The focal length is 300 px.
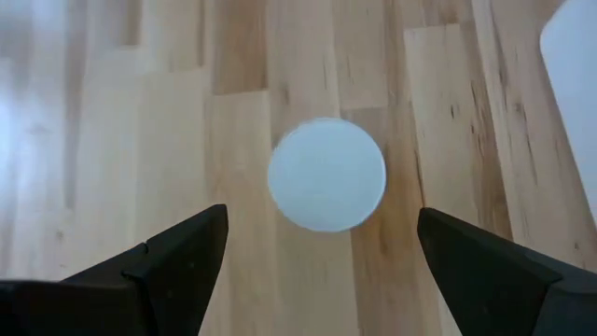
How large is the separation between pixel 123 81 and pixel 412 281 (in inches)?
8.92

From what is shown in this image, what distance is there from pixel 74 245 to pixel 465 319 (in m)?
0.221

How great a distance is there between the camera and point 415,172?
17.4 centimetres

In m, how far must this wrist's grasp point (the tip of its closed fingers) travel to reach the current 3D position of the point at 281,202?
0.020

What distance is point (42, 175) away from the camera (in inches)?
8.04

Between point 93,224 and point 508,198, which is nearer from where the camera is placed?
point 508,198

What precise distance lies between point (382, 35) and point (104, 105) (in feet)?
0.637

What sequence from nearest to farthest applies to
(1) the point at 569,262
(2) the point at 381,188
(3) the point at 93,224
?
1. (2) the point at 381,188
2. (1) the point at 569,262
3. (3) the point at 93,224

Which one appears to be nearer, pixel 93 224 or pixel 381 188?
pixel 381 188

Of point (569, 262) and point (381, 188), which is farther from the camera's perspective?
point (569, 262)

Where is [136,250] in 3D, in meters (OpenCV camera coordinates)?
(-0.039, 0.019, 0.071)

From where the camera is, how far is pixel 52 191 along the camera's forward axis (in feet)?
0.659

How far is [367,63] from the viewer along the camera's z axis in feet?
0.622

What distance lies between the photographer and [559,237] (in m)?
0.158

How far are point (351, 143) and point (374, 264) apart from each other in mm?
84

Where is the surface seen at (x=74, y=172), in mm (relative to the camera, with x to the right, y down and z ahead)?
(-153, 1, 202)

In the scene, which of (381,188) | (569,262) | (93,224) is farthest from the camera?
(93,224)

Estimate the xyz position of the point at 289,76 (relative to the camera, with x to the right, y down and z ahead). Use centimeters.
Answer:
(-0.7, -6.1, 19.5)

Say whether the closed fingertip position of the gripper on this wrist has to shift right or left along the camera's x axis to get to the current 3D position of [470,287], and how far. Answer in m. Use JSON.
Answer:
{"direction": "right", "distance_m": 0.035}

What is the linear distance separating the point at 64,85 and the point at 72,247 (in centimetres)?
11.6

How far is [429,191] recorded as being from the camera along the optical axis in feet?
0.560

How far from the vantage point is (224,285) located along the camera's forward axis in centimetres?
17.6

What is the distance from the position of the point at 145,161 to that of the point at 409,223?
0.553 feet

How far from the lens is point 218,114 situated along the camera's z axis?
0.196 metres

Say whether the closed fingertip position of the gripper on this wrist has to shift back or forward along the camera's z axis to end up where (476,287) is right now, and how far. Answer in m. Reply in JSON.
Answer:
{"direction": "back", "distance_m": 0.032}

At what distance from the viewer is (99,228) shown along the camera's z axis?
0.192 metres

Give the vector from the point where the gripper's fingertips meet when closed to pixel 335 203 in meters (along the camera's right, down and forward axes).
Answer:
(0.003, -0.007, 0.005)
